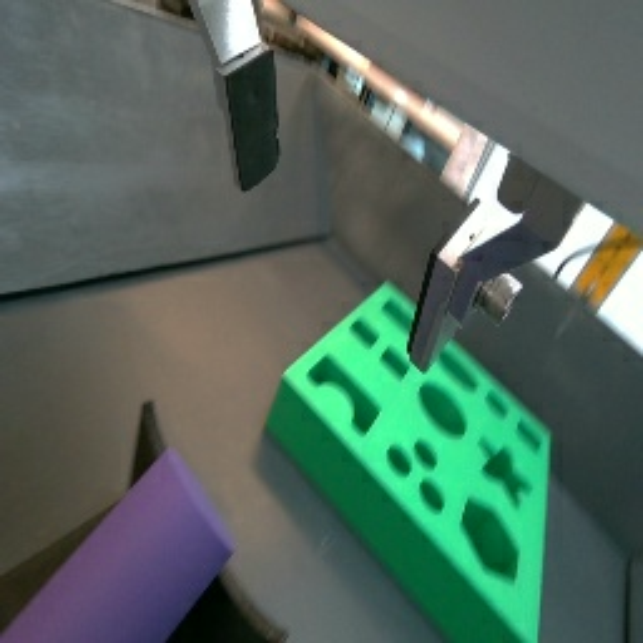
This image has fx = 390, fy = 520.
the board at pixel column 380, row 503 → pixel column 511, row 609 length - 103 millimetres
the board at pixel column 380, row 503 z distance from camera - 299 millimetres
estimated depth of pixel column 536, row 463 - 395 millimetres
